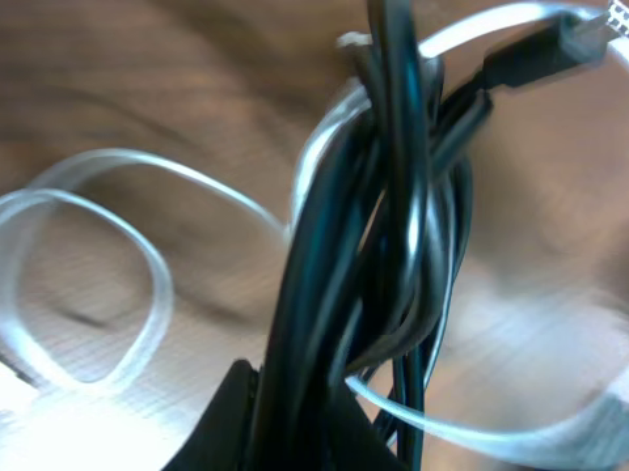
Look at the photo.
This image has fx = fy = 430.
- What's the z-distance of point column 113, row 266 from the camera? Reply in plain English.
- The distance from the camera to point column 113, row 266 is 0.204 meters.
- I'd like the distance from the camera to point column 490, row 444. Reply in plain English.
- Point column 490, row 444 appears at a camera distance of 0.373 meters.
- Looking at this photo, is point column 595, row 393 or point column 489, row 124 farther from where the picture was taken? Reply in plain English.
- Of point column 595, row 393 and point column 489, row 124, the one farther from the camera is point column 595, row 393.
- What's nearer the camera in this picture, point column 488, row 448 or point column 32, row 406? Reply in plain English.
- Of point column 488, row 448 and point column 32, row 406, the shallower in depth is point column 32, row 406.
